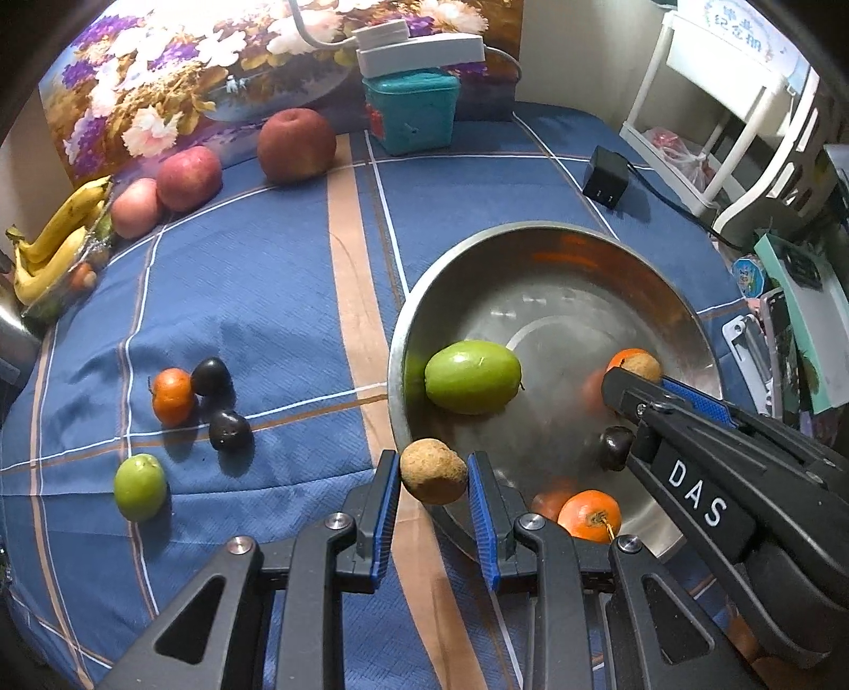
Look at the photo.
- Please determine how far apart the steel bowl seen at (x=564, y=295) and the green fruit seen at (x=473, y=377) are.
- 11.4 centimetres
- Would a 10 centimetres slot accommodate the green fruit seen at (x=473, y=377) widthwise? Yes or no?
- yes
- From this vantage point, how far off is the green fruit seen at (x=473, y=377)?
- 16.3 centimetres
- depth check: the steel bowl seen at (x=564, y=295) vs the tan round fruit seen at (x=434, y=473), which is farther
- the steel bowl
